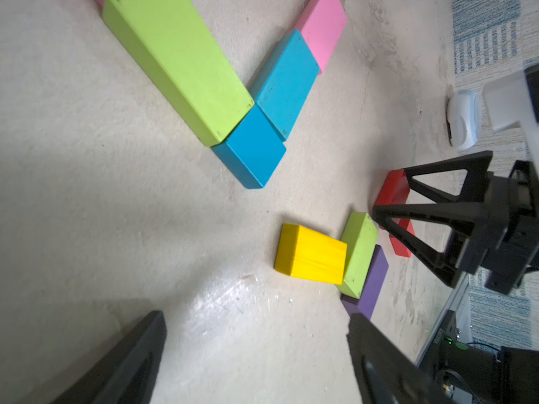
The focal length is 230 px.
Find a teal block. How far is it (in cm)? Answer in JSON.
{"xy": [250, 152], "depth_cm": 11.1}
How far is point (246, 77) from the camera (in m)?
0.125
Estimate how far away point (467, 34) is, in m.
0.516
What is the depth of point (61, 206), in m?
0.076
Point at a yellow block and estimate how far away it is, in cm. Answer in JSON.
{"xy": [311, 256], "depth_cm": 14.0}
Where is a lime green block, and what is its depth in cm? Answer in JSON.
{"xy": [160, 30], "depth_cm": 8.3}
